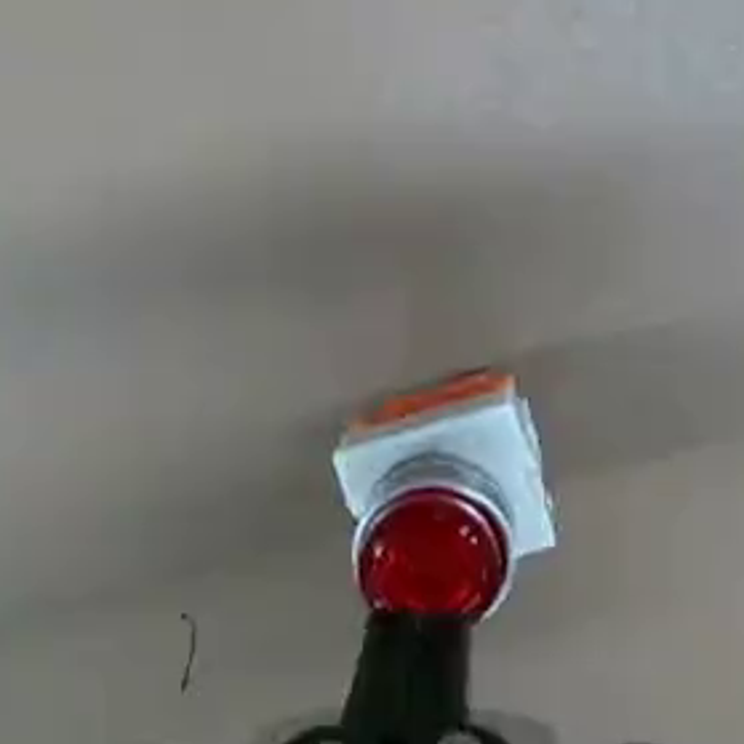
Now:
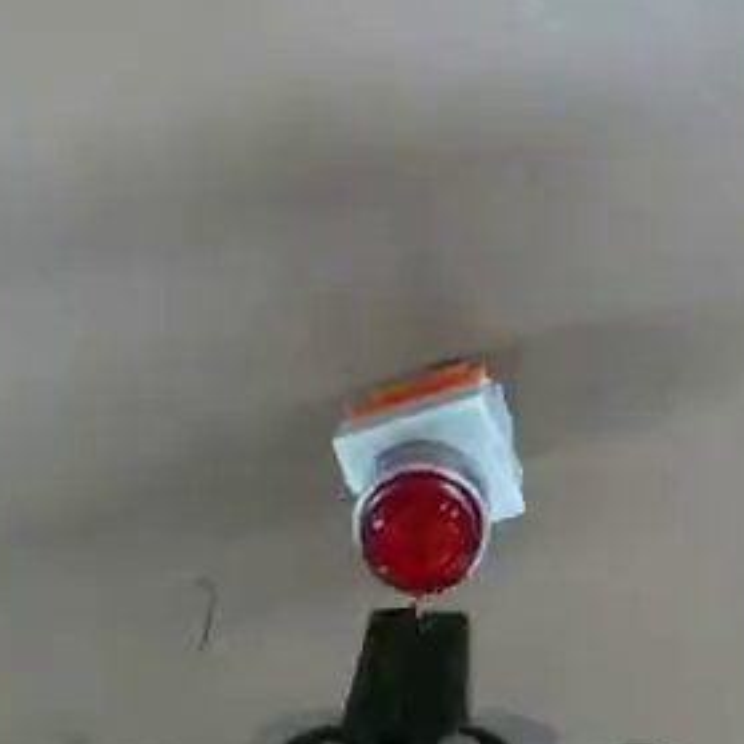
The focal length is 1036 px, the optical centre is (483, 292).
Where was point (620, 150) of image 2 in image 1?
[661, 139]
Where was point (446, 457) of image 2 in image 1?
[463, 473]
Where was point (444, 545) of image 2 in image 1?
[459, 570]
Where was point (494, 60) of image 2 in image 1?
[523, 36]
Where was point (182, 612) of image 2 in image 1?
[164, 652]
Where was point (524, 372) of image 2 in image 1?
[551, 386]
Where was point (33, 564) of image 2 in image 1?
[0, 594]
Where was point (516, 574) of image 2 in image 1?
[539, 617]
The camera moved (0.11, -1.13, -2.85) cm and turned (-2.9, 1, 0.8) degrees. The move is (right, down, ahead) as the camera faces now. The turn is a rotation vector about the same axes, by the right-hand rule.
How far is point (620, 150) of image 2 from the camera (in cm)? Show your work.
In image 1: (661, 139)
Lens distortion: small
With the camera's turn undone = (661, 139) rotated by (2.9, -1, -0.8) degrees = (641, 83)
Shift in y = 83 - 150 = -67 px
Pixels from centre = 83 - 292 = -209 px
Depth = (focal length · move down - pixels from centre · move ahead) / shift = (1036 · (-1.13) - (-209) · (-2.85)) / (-67) = (-1170.68 - 595.65) / (-67) = -1766.33 / (-67) = 26.4 cm
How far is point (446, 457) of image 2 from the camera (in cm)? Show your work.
In image 1: (463, 473)
Lens distortion: small
With the camera's turn undone = (463, 473) rotated by (2.9, -1, -0.8) degrees = (447, 420)
Shift in y = 420 - 457 = -37 px
Pixels from centre = 420 - 292 = 128 px
Depth = (focal length · move down - pixels from centre · move ahead) / shift = (1036 · (-1.13) - 128 · (-2.85)) / (-37) = (-1170.68 - (-364.8)) / (-37) = -805.88 / (-37) = 21.8 cm
